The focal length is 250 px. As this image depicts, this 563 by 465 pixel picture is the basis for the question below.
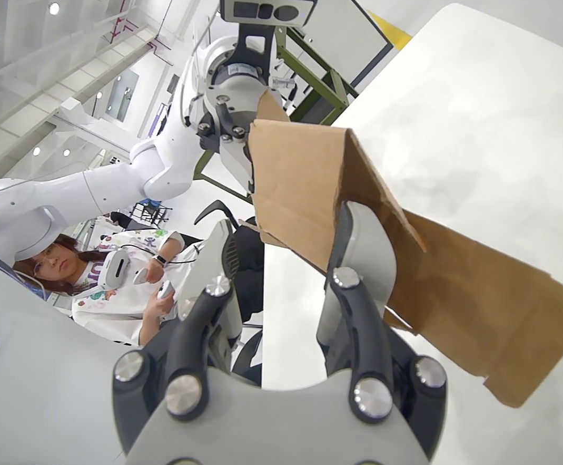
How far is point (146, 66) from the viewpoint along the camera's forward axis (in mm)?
4936

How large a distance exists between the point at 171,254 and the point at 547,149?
1.099 meters

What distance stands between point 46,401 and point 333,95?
938 millimetres

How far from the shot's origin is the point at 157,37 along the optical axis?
513.5 cm

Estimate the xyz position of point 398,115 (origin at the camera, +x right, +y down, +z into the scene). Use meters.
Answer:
(0.192, -0.192, 0.386)

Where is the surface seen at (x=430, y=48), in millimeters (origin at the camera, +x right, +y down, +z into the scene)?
(242, -300, 366)

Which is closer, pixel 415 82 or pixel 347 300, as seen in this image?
pixel 347 300

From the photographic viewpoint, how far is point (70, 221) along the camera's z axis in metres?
0.482

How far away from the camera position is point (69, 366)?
0.384m

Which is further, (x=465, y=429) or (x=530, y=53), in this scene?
(x=530, y=53)

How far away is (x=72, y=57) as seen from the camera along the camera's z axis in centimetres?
453.1

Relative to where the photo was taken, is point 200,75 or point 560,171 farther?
point 200,75

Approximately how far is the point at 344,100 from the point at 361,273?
861 millimetres

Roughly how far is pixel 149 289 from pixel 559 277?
1105mm

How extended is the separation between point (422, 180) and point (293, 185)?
0.257 metres

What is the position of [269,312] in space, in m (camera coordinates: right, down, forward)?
(-0.026, 0.163, 0.531)

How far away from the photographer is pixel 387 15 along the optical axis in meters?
1.459

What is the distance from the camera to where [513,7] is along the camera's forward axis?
31.70 inches

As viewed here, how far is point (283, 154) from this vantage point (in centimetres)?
14.0

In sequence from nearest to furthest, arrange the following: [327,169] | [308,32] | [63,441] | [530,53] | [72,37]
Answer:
[327,169], [530,53], [63,441], [308,32], [72,37]

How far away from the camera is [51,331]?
1.243ft

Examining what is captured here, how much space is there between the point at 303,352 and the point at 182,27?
6586 mm

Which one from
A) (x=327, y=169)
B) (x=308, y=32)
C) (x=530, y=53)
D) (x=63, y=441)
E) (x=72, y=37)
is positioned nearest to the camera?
(x=327, y=169)
